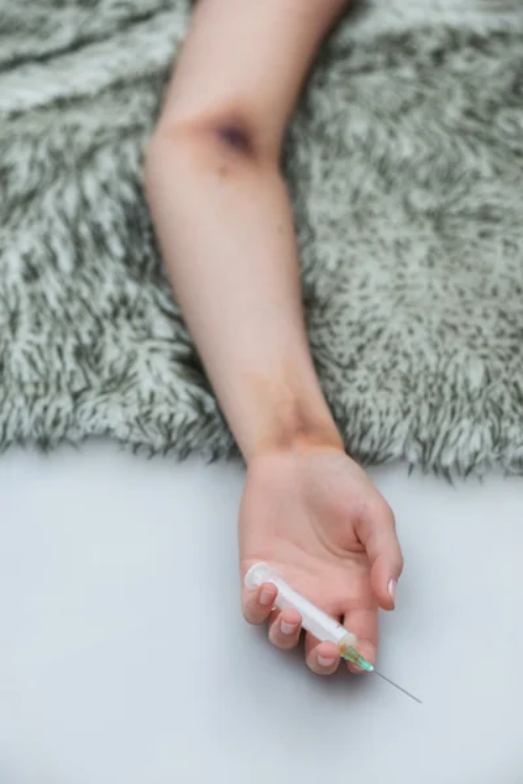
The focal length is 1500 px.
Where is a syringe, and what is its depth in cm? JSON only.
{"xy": [314, 618], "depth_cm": 79.8}
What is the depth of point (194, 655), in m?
0.82
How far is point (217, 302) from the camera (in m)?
0.95
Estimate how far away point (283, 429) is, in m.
0.89
